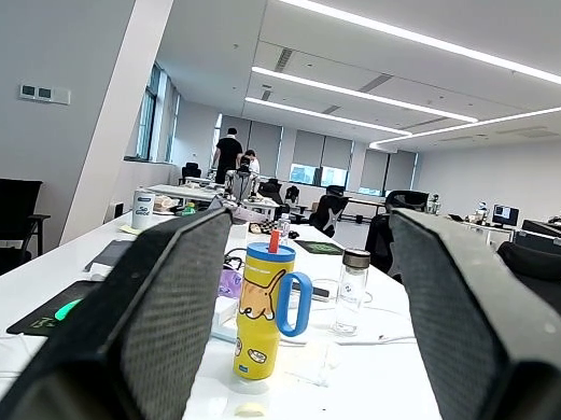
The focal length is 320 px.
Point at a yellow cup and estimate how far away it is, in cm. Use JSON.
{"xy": [268, 275], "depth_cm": 51.0}
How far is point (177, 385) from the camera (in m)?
0.068
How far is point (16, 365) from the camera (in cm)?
46.4
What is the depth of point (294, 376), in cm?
54.9
